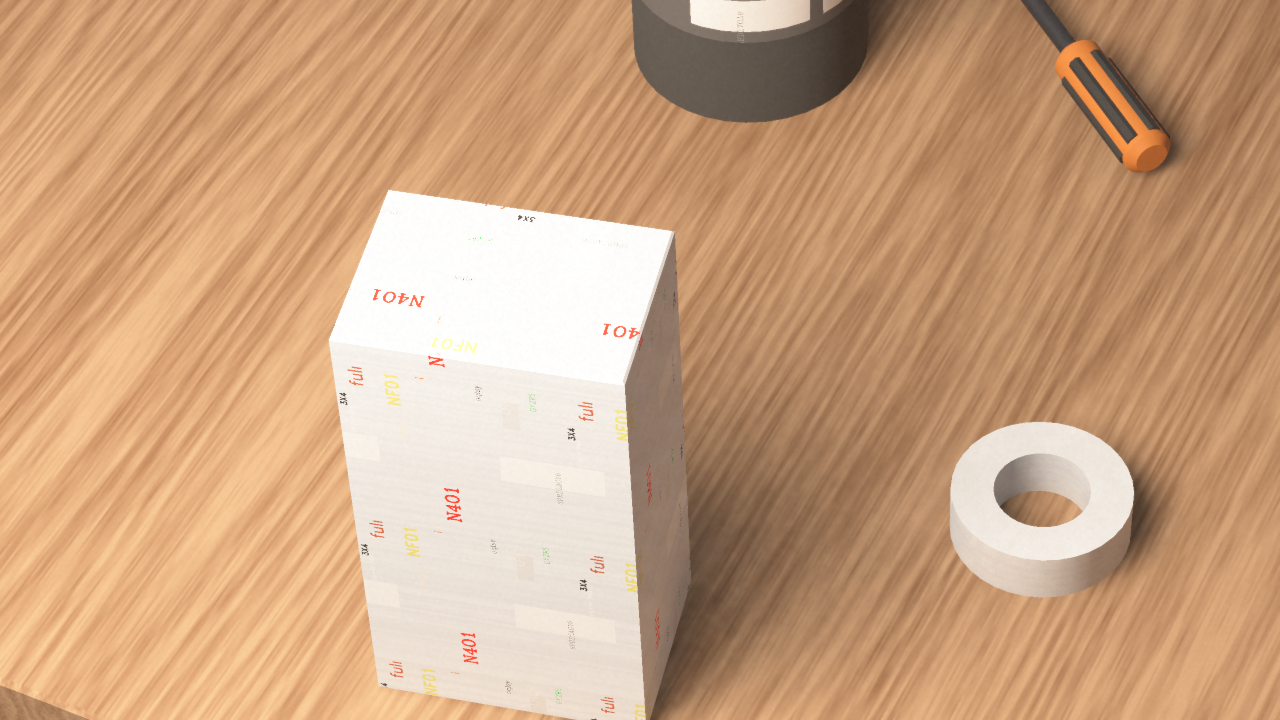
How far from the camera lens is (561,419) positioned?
1.139m

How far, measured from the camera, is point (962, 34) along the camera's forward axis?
4.786ft

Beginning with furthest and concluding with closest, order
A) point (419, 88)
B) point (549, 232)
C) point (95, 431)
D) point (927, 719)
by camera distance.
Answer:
1. point (419, 88)
2. point (95, 431)
3. point (927, 719)
4. point (549, 232)

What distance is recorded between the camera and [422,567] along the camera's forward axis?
120.8 centimetres

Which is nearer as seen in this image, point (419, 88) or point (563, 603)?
point (563, 603)

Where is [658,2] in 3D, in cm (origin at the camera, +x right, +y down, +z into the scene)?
(0.7, -12.9, 140.7)

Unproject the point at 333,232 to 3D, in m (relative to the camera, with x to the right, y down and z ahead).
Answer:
(-0.110, -0.046, 1.401)

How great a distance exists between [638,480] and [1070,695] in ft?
0.578

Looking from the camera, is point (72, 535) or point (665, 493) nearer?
point (665, 493)

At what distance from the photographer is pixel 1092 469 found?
50.63 inches

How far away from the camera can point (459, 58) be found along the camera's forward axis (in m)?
1.461

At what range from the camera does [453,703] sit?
125.5 centimetres

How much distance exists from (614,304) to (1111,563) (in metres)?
0.226

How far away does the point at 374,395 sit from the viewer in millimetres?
1152

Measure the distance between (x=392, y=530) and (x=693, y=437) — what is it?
16.3 centimetres

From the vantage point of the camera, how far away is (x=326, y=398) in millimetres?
1347

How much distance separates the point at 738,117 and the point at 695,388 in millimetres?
133
